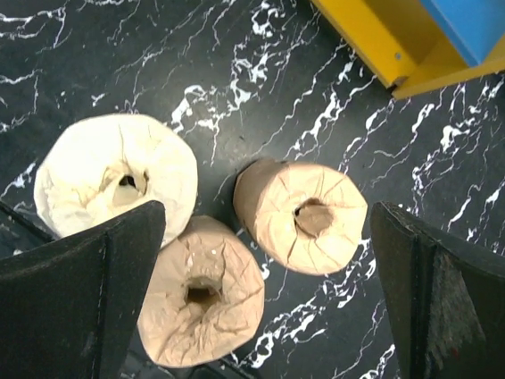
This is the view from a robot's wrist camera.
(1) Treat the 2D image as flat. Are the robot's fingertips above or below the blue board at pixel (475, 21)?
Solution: Below
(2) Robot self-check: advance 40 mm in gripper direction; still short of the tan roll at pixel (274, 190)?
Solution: Yes
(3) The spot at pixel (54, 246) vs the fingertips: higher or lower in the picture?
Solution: Lower
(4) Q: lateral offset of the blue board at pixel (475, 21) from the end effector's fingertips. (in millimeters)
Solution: 193 to the right
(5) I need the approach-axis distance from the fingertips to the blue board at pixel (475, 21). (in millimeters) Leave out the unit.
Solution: 234
